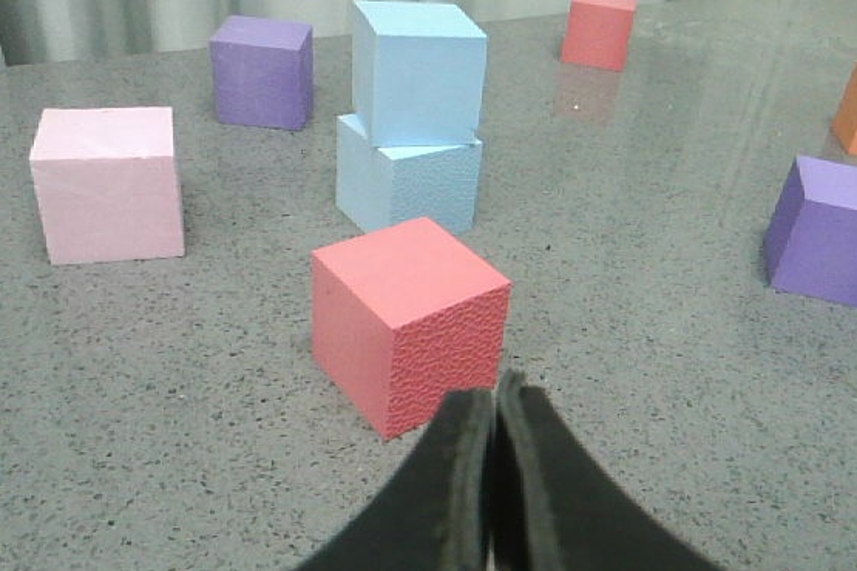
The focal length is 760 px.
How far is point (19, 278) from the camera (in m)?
0.374
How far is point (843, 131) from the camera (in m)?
0.657
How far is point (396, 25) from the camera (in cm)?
38.8
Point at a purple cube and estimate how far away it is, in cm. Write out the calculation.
Pixel: (842, 226)
Edges: (826, 298), (855, 167)
Size in pixels = sqrt((855 - 826)**2 + (298 - 167)**2) = 134 px
Physical size ~ 8.0 cm
Depth = focal length * physical size / size in pixels = 760 * 8.0 / 134 = 45.4 cm
